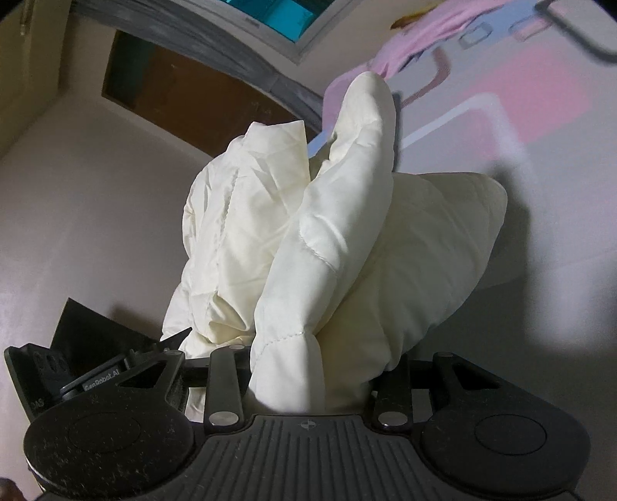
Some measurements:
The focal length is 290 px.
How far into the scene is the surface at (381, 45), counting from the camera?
52.8 inches

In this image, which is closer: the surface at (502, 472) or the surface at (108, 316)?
the surface at (502, 472)

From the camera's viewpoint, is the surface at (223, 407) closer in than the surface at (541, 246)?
yes

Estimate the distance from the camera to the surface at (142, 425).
1.9 inches

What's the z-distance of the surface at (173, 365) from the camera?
3.1 inches

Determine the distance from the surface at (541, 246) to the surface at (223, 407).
7.5 inches

